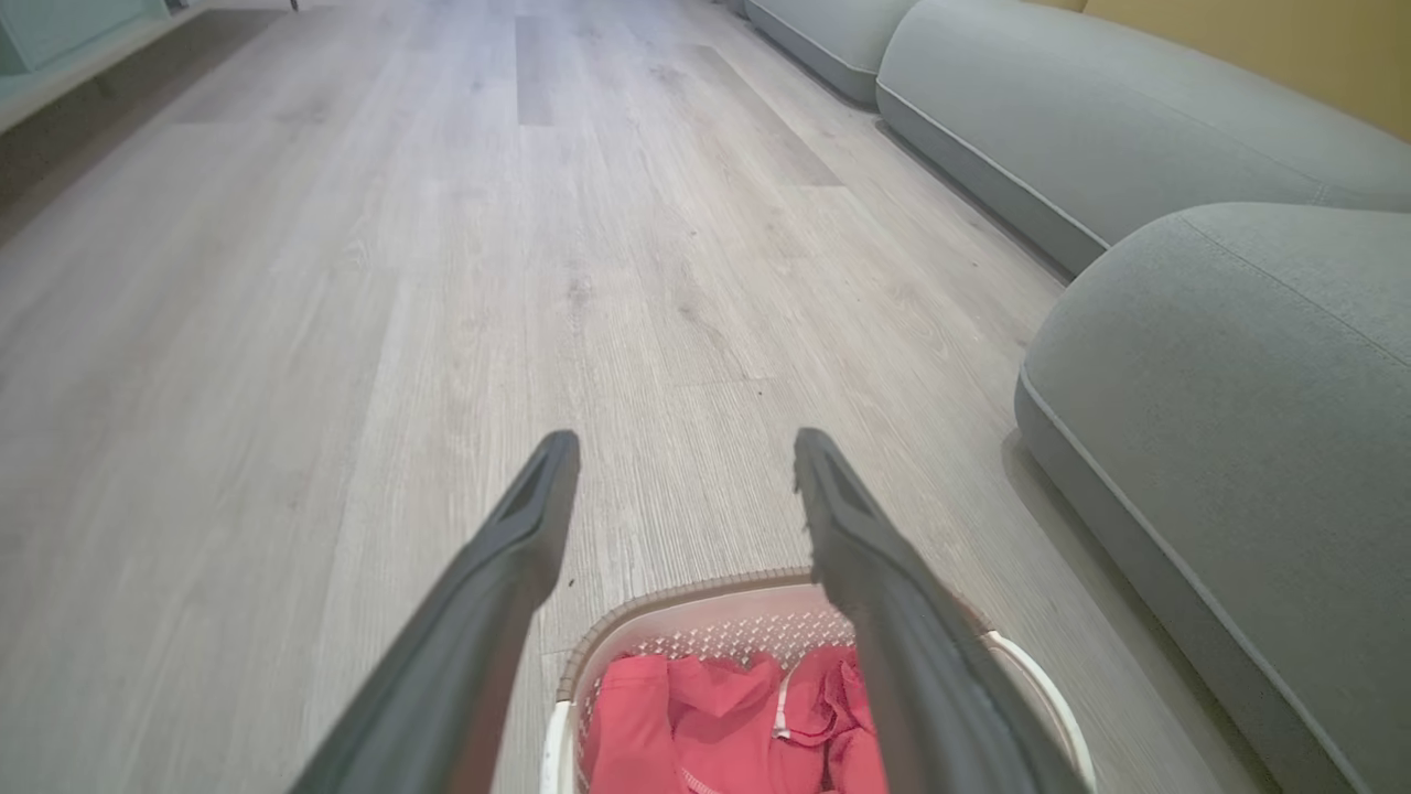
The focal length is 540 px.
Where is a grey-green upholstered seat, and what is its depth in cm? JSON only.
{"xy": [1235, 374], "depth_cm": 43.2}
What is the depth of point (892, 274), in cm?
102.8
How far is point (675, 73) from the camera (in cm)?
185.2
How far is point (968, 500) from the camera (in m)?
0.66
